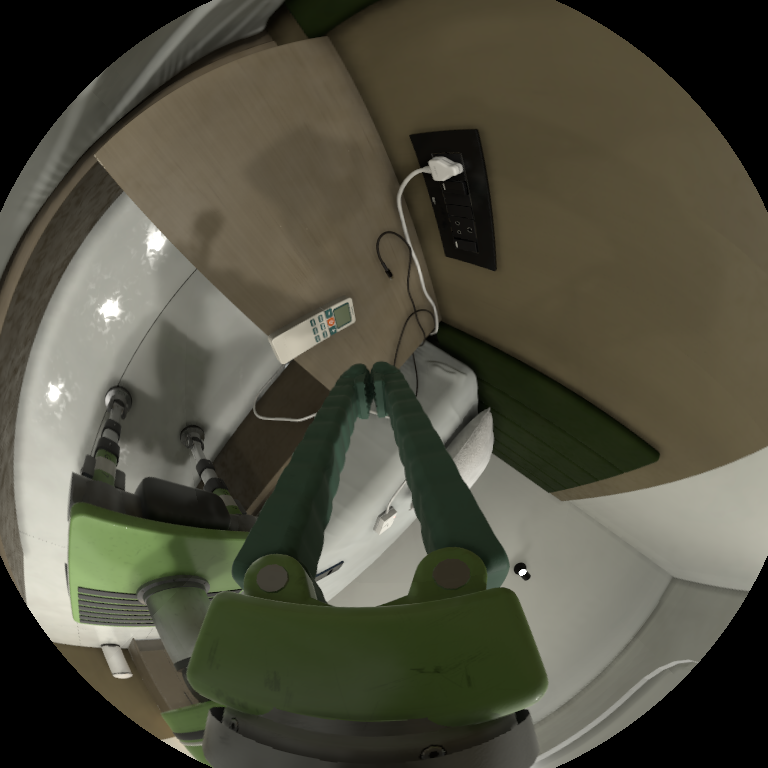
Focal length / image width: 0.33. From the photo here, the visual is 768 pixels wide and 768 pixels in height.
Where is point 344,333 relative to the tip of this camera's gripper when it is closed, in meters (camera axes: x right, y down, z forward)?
(-0.063, -0.097, 0.234)

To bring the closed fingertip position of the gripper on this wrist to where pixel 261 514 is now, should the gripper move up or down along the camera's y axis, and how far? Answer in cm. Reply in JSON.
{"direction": "down", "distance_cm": 4.5}

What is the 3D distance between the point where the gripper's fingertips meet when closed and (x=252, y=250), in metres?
0.243

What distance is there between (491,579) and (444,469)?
0.046 metres

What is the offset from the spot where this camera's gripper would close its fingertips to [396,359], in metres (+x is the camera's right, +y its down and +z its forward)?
(0.043, -0.063, 0.398)

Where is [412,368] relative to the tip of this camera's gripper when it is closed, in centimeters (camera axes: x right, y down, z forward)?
(9.6, -4.7, 51.6)

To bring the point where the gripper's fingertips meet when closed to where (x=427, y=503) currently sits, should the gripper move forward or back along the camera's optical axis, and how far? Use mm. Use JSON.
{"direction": "back", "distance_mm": 155}

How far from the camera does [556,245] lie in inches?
10.30

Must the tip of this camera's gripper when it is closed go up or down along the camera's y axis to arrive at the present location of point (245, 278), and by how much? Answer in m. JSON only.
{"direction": "up", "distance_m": 0.143}

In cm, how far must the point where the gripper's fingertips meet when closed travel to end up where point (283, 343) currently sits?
20.2

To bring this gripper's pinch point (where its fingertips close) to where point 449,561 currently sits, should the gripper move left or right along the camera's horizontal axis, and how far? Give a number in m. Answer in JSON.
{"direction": "right", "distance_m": 0.028}

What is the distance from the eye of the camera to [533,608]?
3.098 ft

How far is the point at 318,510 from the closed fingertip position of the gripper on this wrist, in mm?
151

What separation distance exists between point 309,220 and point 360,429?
1.815 feet

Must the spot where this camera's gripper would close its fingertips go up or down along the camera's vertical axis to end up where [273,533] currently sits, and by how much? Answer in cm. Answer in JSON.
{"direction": "down", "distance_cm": 4.7}

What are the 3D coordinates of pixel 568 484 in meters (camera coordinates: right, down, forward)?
(0.815, 0.444, 0.850)

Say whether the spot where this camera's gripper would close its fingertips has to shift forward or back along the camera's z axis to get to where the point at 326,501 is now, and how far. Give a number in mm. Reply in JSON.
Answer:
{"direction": "back", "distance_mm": 134}

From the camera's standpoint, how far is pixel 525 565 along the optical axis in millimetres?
1112

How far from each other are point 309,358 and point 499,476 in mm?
1501

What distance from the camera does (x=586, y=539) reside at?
3.378 feet
